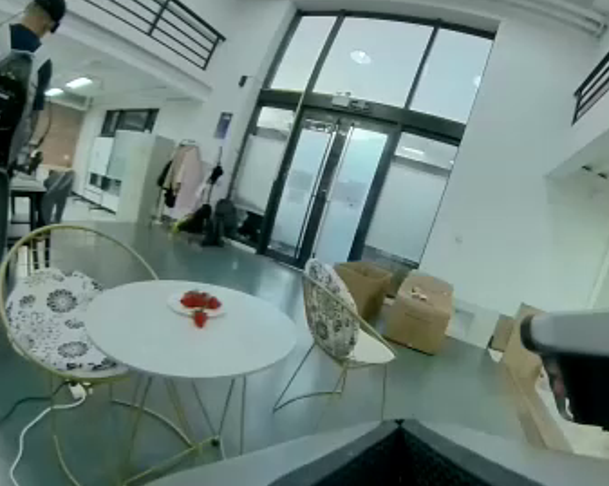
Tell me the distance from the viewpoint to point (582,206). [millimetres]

2229 millimetres.

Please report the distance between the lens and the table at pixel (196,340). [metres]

0.546 metres.

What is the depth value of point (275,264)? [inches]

169.3 inches.

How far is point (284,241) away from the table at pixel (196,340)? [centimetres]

395.9 centimetres.

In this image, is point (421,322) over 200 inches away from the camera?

No.

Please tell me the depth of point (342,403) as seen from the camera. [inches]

53.9 inches.

